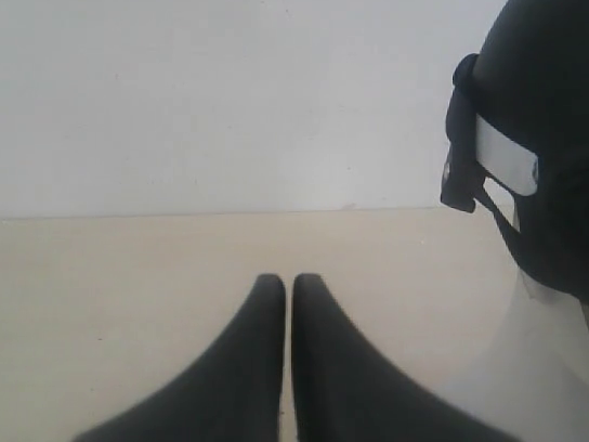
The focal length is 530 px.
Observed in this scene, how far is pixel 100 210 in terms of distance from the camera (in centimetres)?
66.2

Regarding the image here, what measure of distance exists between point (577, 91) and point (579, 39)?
0.020 meters

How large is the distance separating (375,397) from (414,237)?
26.82 inches

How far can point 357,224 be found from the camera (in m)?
0.742

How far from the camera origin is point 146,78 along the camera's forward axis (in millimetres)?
589

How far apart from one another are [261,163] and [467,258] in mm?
296

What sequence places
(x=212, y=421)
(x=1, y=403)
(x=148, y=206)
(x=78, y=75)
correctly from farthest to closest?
(x=148, y=206), (x=78, y=75), (x=1, y=403), (x=212, y=421)

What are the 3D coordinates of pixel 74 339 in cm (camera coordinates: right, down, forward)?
(-19.5, 10.5, 48.2)

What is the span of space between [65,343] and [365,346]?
45.1cm

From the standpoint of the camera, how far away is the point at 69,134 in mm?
598

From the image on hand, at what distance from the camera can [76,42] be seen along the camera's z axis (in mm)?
548

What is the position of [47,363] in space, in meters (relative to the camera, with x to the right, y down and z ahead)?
(-0.206, 0.118, 0.454)

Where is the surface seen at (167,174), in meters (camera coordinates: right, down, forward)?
(-0.158, -0.057, 0.661)

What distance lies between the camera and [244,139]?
0.665 metres

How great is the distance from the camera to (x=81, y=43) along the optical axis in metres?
0.550

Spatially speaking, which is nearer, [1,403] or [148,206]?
[1,403]

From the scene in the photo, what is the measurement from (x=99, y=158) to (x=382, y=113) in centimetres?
36.1

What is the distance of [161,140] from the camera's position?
634 mm

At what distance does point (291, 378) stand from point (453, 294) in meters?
0.553

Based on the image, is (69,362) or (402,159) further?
(402,159)

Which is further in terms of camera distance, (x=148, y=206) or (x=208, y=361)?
(x=148, y=206)

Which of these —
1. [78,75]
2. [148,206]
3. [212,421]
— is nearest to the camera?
[212,421]

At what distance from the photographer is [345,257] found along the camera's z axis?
0.665 m
